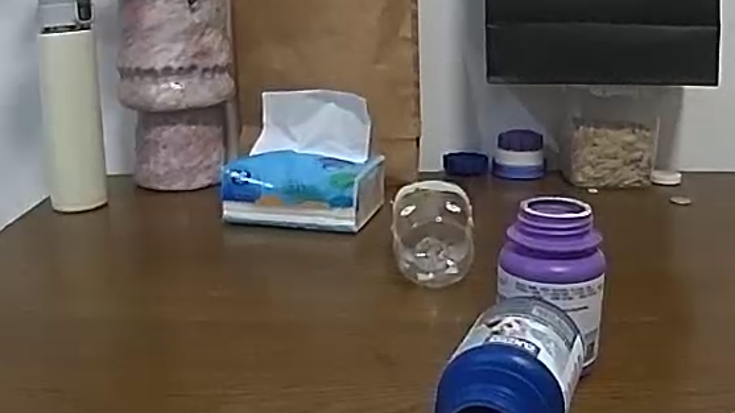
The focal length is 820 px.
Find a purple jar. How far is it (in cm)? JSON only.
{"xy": [548, 250], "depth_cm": 44.3}
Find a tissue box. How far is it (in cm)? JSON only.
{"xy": [292, 190], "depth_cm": 73.1}
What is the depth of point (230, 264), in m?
0.658
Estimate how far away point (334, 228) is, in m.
0.735
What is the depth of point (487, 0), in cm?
82.2
